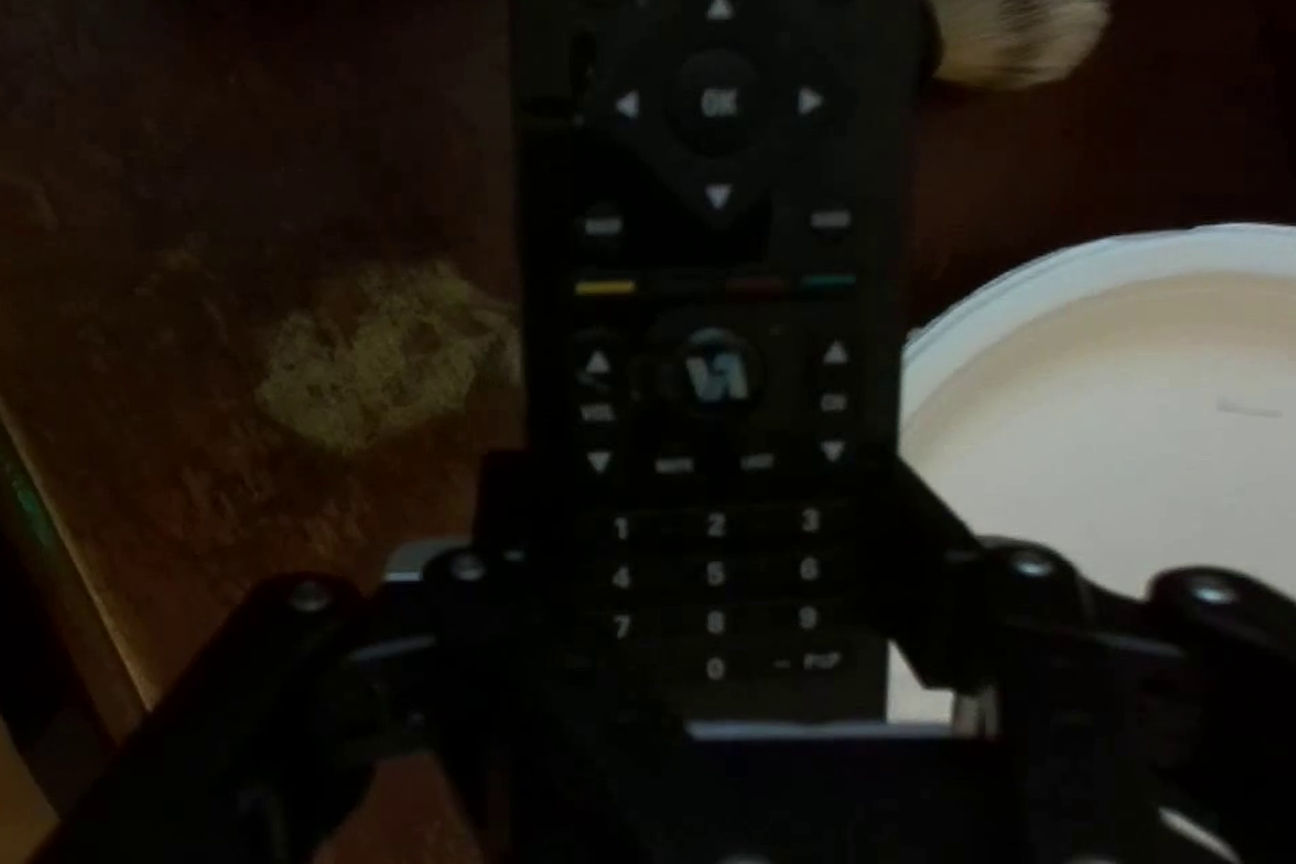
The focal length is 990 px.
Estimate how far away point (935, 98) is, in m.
0.342
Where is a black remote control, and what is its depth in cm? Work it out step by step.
Pixel: (716, 16)
Edge pixels: (525, 305), (899, 305)
Span in pixels = 899 - 525 = 374 px
Physical span ~ 5.5 cm
Depth = focal length * physical span / span in pixels = 990 * 5.5 / 374 = 14.6 cm
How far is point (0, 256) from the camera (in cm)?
27.7
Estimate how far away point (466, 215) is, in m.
0.306
